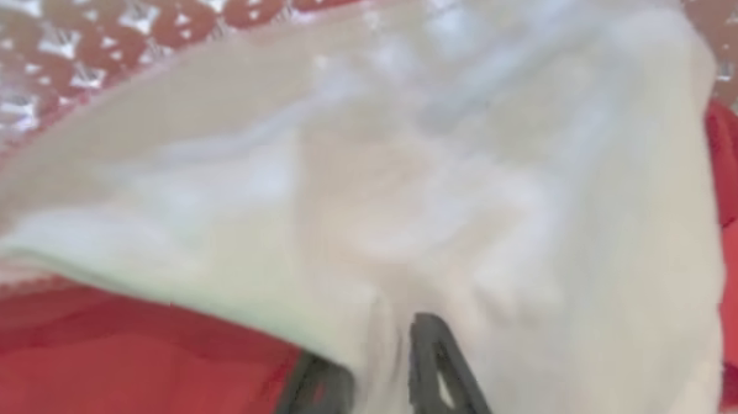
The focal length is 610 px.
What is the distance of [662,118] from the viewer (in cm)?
9.0

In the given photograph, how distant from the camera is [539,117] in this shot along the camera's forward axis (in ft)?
0.324

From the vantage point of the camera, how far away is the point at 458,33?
0.346 ft

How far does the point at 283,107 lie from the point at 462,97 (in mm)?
30

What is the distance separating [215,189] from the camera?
0.096m

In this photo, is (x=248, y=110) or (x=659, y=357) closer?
(x=659, y=357)

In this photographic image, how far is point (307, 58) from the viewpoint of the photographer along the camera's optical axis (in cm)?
10.7

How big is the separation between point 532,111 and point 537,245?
0.87 inches

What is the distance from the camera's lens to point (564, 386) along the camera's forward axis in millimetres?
87

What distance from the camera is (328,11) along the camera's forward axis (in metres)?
0.108

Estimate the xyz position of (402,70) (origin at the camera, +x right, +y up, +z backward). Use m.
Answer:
(0.006, 0.023, -0.106)

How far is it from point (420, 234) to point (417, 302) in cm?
1.1

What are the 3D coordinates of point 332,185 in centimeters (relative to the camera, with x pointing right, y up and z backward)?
(-0.6, 0.3, -10.0)

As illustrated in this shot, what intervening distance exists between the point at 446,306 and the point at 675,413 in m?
0.038

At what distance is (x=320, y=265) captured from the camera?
0.095 metres

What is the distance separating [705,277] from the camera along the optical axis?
8.7 centimetres

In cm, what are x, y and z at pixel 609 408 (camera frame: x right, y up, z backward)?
(3.4, -2.9, -8.3)

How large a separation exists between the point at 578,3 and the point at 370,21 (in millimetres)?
35

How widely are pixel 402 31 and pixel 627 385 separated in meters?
0.068
